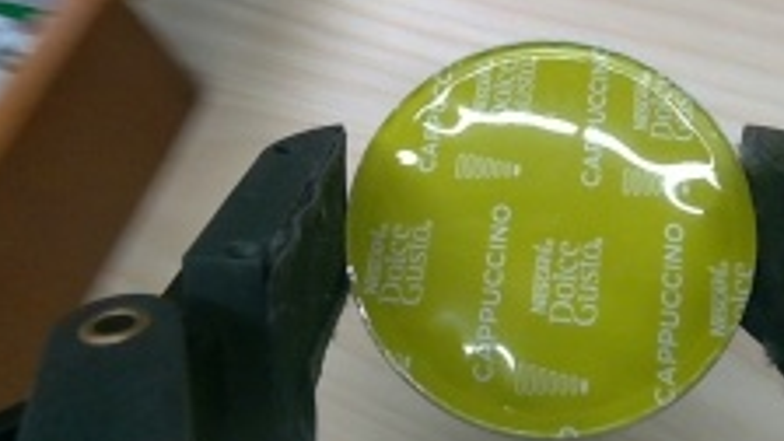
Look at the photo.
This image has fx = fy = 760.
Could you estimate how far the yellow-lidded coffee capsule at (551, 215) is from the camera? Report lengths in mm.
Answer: roughly 89 millimeters
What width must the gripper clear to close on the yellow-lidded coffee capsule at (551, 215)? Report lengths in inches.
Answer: roughly 2 inches
